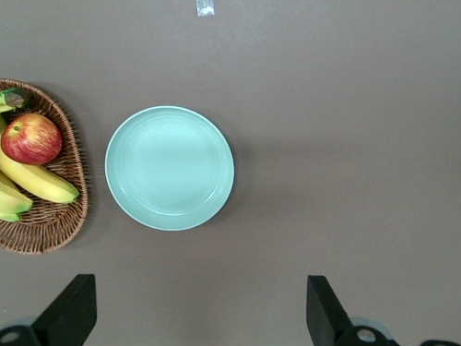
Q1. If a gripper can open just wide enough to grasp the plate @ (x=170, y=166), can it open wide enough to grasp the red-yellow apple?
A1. Yes.

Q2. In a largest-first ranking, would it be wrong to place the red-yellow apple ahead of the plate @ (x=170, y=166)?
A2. Yes.

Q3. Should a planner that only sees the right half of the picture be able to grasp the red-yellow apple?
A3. No.

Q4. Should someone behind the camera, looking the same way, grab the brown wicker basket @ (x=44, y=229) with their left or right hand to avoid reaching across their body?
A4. Left.

